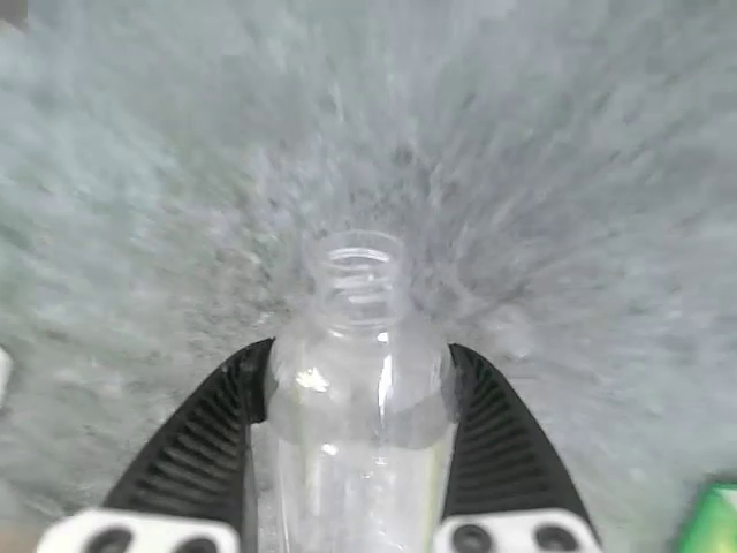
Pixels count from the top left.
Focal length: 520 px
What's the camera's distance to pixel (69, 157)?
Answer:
It's 158 mm away.
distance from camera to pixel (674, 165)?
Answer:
Looks like 163 mm.
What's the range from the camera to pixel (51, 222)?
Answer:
It's 165 mm away.
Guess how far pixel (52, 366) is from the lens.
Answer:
The depth is 184 mm.
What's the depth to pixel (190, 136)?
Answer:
That's 156 mm.
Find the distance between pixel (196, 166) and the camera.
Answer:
Roughly 160 mm from the viewpoint.
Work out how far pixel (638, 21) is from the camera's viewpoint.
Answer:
It's about 147 mm away.
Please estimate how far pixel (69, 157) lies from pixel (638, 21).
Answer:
approx 171 mm
